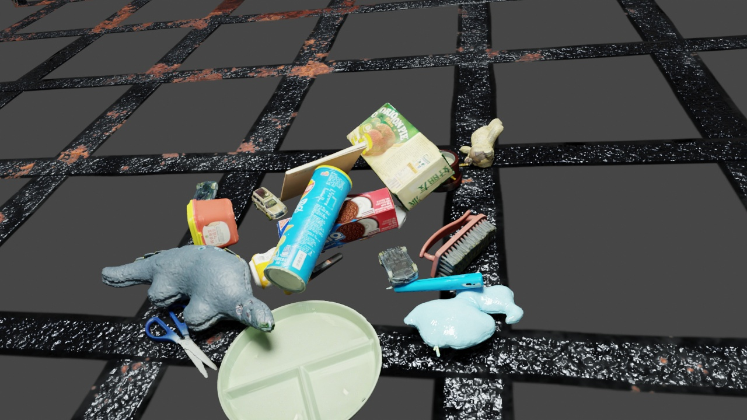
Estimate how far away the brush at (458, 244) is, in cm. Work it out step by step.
Edge pixels: (431, 276), (492, 223)
Actual size across the view ≈ 13.4 cm
Size in the image = √((492 - 431)² + (276 - 223)²) = 81 px
Focal length ≈ 540 px
Depth = focal length · actual size / size in the image = 540 · 13.4 / 81 = 89.3 cm
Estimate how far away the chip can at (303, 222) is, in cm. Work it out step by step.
Edge pixels: (337, 168), (280, 288)
Actual size across the view ≈ 21.7 cm
Size in the image = √((337 - 280)² + (288 - 168)²) = 133 px
Depth = focal length · actual size / size in the image = 540 · 21.7 / 133 = 88.1 cm
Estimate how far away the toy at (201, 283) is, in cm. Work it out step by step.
Edge pixels: (101, 279), (250, 279)
Actual size across the view ≈ 24.0 cm
Size in the image = 250 - 101 = 149 px
Depth = focal length · actual size / size in the image = 540 · 24.0 / 149 = 87.0 cm
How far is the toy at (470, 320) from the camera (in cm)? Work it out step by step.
Edge pixels: (406, 324), (512, 291)
Actual size across the view ≈ 16.0 cm
Size in the image = √((512 - 406)² + (324 - 291)²) = 111 px
Depth = focal length · actual size / size in the image = 540 · 16.0 / 111 = 77.8 cm
